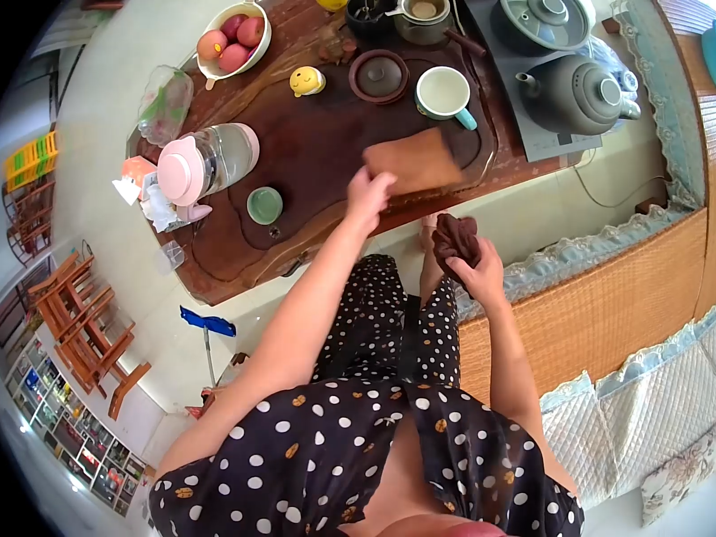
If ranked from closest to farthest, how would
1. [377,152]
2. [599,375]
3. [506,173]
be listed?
[377,152]
[506,173]
[599,375]

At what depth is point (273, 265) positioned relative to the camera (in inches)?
25.65

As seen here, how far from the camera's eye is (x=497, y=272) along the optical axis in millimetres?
396

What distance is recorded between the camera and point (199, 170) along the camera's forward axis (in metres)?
0.354

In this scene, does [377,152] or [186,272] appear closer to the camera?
[377,152]

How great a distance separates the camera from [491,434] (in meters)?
0.192

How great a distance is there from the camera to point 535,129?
1.302 feet

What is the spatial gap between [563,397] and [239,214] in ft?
4.334

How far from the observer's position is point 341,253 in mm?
376

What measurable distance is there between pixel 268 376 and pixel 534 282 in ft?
2.743

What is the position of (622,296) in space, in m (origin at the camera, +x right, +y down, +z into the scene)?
(0.856, 0.089, 0.576)

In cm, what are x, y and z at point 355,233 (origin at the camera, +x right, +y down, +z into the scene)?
(-0.3, -4.9, 38.5)

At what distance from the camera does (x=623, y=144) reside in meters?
0.625

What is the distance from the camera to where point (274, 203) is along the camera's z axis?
21.31 inches

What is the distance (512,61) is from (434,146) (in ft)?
0.801

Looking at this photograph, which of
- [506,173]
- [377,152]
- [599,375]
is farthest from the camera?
[599,375]

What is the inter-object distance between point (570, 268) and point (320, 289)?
2.705ft

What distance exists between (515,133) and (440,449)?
621 mm

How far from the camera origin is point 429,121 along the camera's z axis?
44.3 cm

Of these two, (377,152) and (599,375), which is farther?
(599,375)

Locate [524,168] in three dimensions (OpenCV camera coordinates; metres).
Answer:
(0.348, -0.219, 0.478)

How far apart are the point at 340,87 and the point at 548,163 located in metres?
0.466
